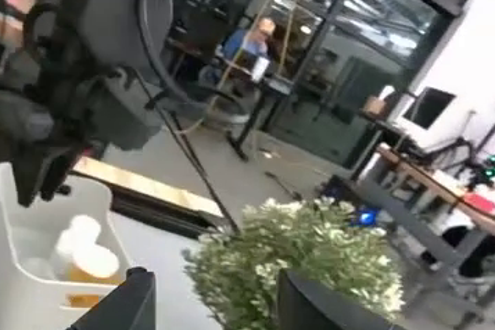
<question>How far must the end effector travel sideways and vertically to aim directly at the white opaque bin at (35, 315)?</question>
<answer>Move the gripper 136 millimeters to the left and 157 millimeters down.</answer>
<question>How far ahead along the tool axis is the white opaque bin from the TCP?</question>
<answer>228 millimeters from the fingertips.</answer>
